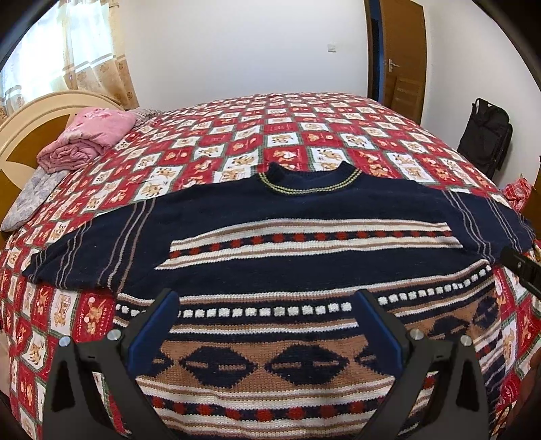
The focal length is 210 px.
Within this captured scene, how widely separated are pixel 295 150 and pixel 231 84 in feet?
5.793

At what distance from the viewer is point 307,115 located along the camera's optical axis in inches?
25.23

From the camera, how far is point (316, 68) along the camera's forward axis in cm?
159.3

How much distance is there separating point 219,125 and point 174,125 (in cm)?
28.1

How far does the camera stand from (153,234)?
0.854 feet

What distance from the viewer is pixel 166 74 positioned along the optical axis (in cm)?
138.7

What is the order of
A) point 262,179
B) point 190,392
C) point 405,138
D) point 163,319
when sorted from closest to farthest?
point 163,319 → point 190,392 → point 262,179 → point 405,138

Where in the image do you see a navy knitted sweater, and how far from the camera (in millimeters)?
[304,216], 247 millimeters

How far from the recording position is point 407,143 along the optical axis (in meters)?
0.448

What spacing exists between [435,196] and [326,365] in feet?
0.942

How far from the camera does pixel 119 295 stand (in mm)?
183

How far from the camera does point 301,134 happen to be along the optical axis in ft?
1.578

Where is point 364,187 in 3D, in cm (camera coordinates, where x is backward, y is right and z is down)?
(-27.3, 14.5, -6.4)

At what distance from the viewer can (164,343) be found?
6.17 inches

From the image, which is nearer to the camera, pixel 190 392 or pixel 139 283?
pixel 190 392

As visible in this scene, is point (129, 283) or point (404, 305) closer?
point (404, 305)

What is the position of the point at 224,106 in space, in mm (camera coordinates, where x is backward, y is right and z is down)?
(-914, -206, -637)

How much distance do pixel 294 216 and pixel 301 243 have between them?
39 millimetres
